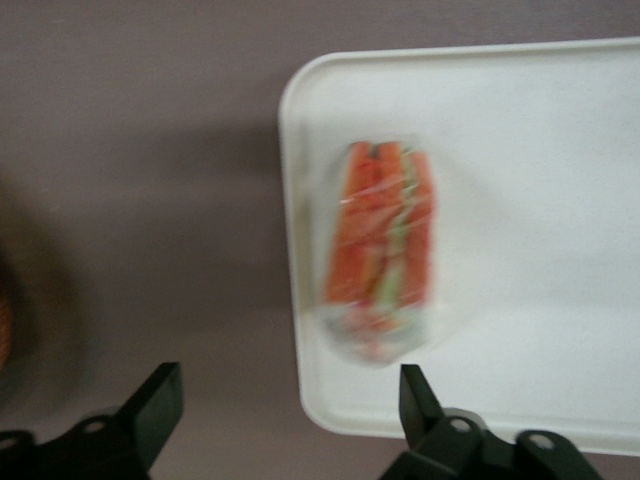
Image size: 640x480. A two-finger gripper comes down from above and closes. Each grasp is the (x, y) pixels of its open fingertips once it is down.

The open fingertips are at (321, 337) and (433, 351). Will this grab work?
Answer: No

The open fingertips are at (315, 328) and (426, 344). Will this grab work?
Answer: No

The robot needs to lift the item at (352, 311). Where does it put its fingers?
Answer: [[314, 250], [448, 264]]

